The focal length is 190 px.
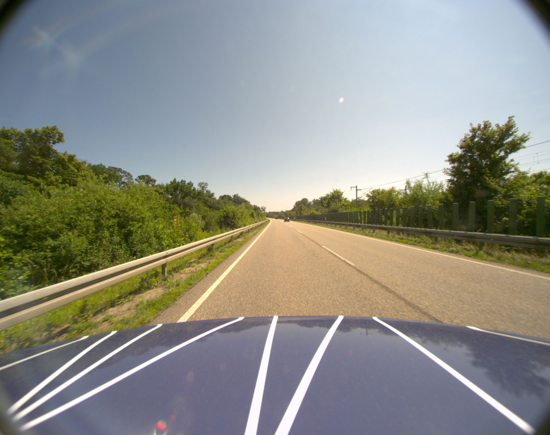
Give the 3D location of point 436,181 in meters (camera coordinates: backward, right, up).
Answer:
(-14.60, 12.10, 2.85)

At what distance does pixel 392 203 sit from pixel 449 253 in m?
15.7

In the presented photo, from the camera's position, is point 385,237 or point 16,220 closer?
point 16,220

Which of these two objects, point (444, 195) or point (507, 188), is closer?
point (507, 188)

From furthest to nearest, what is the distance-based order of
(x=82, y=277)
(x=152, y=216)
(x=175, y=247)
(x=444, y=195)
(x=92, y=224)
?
(x=444, y=195)
(x=175, y=247)
(x=152, y=216)
(x=92, y=224)
(x=82, y=277)

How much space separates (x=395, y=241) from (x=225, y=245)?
998cm

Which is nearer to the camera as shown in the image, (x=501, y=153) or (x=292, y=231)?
(x=501, y=153)

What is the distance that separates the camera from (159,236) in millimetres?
9082

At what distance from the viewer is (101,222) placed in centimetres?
646

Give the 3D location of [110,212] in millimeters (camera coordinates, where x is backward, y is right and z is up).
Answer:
(-7197, -6192, 252)

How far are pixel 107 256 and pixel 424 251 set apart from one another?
1251 centimetres

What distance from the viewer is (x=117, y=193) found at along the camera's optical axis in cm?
790

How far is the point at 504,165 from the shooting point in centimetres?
1172

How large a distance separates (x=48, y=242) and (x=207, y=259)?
15.4 feet

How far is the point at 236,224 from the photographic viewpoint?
1196 inches

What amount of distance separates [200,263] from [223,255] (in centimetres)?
150

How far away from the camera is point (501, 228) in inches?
343

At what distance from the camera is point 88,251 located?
6.03 meters

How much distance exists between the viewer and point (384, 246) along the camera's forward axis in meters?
9.97

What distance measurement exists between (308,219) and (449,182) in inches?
1329

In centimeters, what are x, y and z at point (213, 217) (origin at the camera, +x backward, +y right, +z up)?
(-4895, -1590, 57)

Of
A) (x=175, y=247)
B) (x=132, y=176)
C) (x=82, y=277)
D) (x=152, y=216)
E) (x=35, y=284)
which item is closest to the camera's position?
(x=35, y=284)

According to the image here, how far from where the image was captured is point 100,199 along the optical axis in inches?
277
